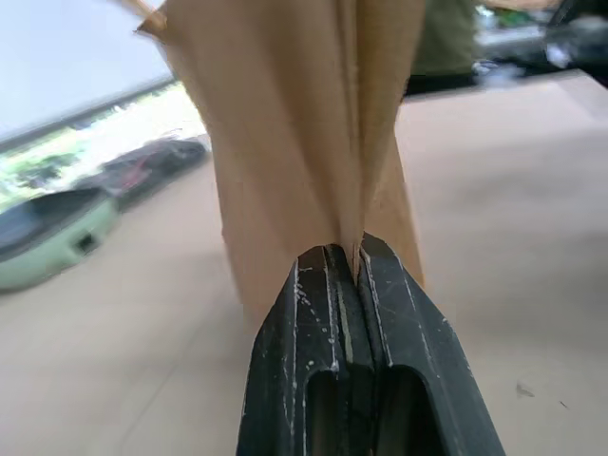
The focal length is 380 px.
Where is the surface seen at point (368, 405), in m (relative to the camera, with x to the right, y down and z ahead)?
(0.010, 0.029, 0.060)

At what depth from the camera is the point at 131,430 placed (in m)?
0.200

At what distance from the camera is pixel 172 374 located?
0.227m

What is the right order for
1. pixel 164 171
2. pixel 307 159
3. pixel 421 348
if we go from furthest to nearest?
1. pixel 164 171
2. pixel 307 159
3. pixel 421 348

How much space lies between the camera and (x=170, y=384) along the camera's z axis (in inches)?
8.71

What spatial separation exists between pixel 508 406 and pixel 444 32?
0.916m

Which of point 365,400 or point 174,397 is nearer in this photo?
point 365,400

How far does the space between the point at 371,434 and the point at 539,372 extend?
0.155 metres

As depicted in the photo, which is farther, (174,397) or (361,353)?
(174,397)

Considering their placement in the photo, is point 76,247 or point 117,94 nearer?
point 76,247

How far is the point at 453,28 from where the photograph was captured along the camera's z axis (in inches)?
34.36

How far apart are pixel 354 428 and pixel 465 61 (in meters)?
1.015

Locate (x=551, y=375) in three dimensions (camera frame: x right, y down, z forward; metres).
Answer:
(0.116, 0.070, 0.173)

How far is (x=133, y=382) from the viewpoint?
0.228 meters

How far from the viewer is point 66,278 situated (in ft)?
1.203

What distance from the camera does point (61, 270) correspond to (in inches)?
15.09

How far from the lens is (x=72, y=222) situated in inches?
16.62

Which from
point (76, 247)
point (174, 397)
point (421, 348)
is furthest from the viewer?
point (76, 247)

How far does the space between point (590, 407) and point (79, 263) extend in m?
0.425

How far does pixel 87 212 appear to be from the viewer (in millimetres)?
445

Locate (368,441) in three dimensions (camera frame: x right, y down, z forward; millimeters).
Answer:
(11, 37, 63)

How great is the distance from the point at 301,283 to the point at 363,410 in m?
0.024

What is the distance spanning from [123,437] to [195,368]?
0.163ft
